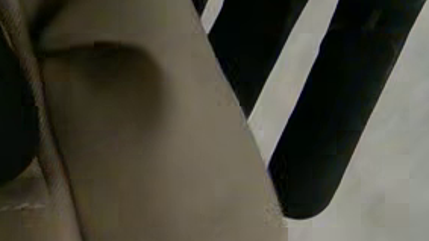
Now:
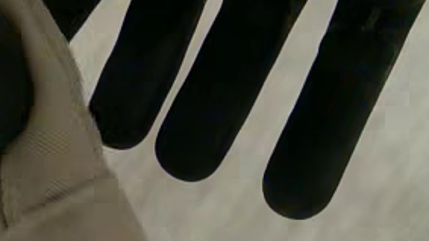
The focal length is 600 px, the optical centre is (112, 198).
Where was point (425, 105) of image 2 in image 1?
out of view
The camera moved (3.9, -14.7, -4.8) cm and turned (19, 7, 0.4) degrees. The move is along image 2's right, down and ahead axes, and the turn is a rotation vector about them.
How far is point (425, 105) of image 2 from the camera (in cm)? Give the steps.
Same point in image 1: out of view, so can't triangulate
Depth by eye ≈ 60.2 cm
